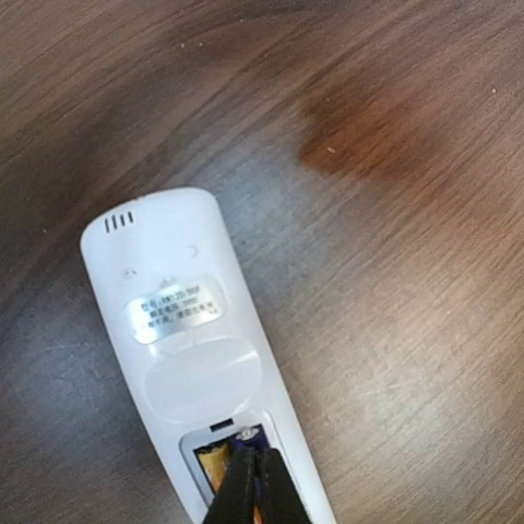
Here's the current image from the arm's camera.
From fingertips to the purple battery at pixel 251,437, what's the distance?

I'd put it at 1.2 cm.

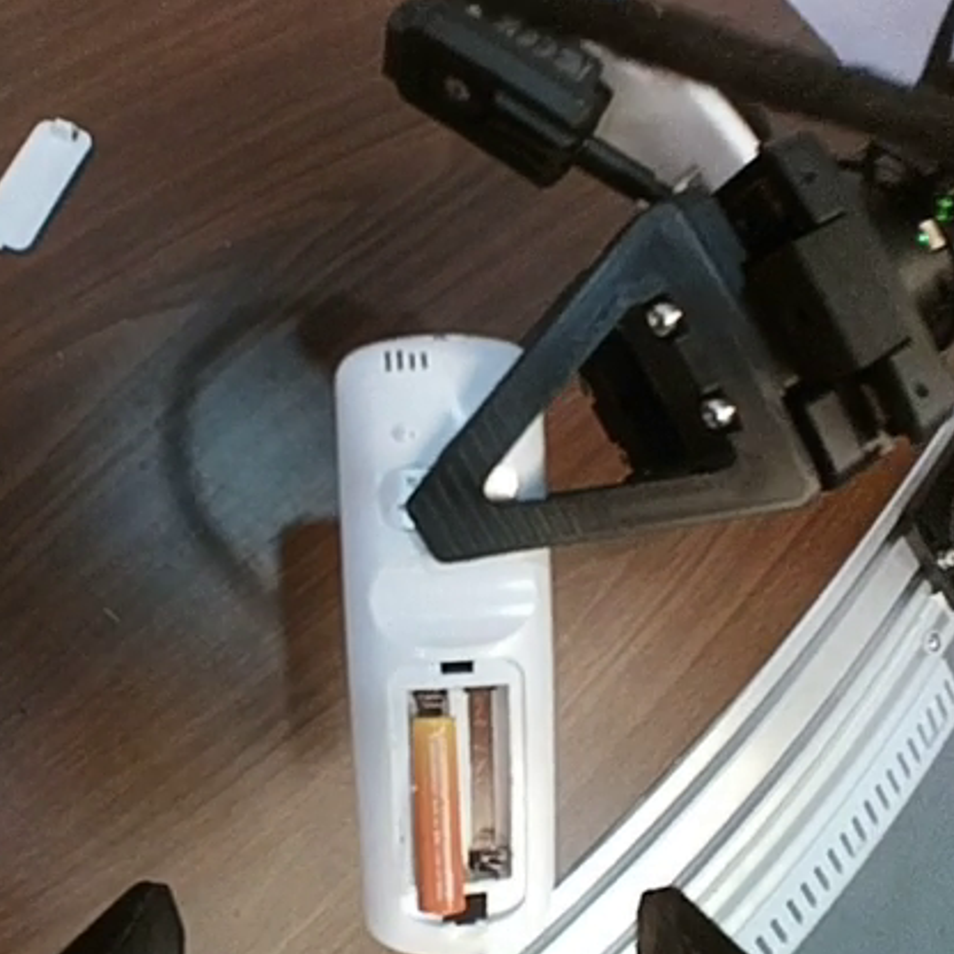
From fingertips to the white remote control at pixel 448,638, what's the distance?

I'd put it at 7.1 cm.

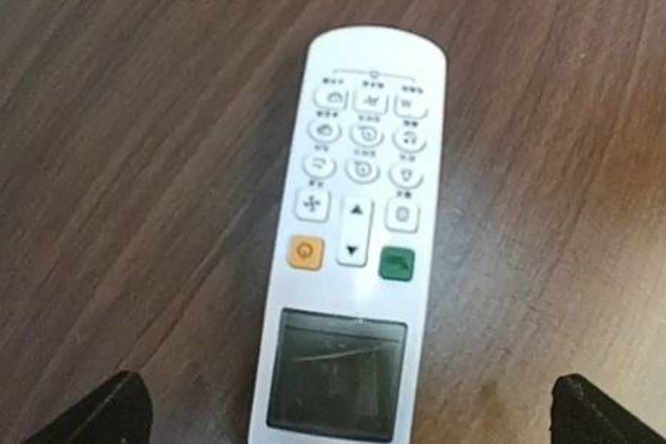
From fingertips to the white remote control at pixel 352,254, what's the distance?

I'd put it at 5.2 cm.

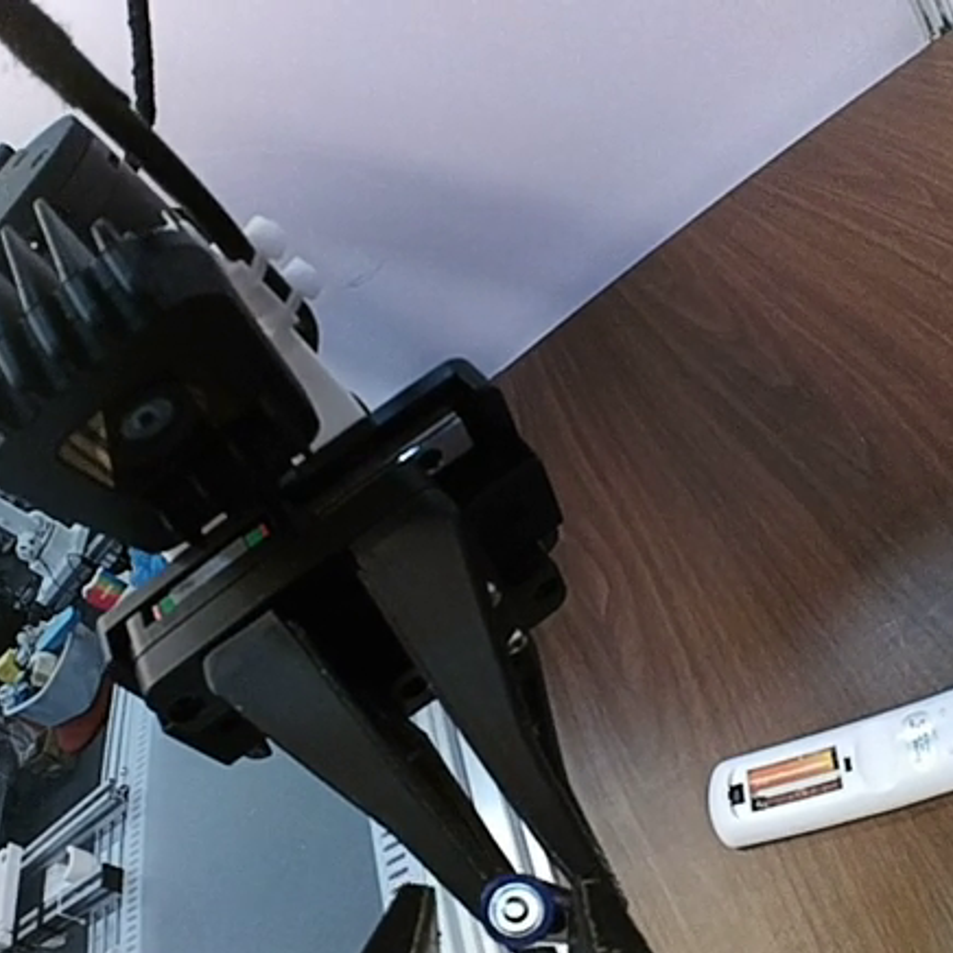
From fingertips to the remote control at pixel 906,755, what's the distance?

I'd put it at 26.5 cm.

